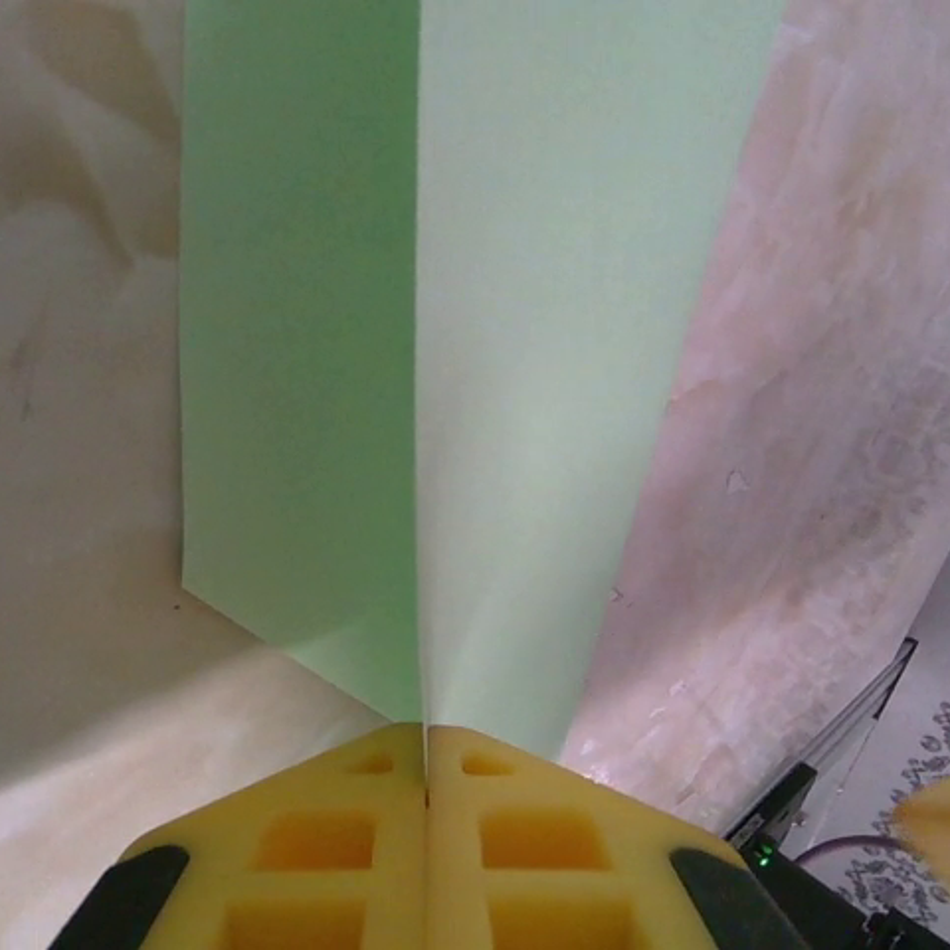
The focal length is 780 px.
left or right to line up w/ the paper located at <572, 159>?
Right.

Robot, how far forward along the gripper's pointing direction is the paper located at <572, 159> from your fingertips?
35 millimeters.

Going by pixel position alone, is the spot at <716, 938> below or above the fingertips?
Below.

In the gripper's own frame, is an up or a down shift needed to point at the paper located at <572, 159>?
Up.

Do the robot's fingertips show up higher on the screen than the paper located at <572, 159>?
No.

